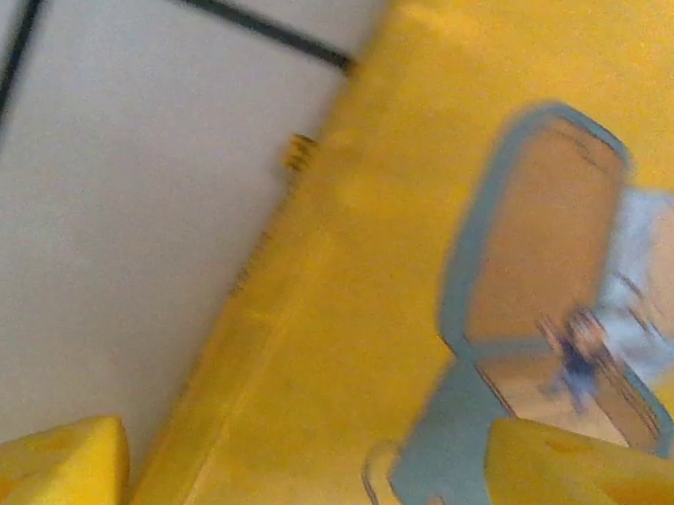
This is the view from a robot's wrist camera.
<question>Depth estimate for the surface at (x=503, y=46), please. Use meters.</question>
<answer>It's about 0.117m away.</answer>
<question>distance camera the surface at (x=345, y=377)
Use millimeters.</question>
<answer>The depth is 109mm.</answer>
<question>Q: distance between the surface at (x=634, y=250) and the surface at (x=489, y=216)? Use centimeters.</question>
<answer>Straight line: 3.9cm.</answer>
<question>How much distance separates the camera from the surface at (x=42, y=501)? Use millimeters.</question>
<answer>It's roughly 62mm from the lens.</answer>
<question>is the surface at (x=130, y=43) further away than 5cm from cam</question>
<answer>yes</answer>
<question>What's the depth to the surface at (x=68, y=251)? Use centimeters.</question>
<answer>It's about 9.4cm away.</answer>
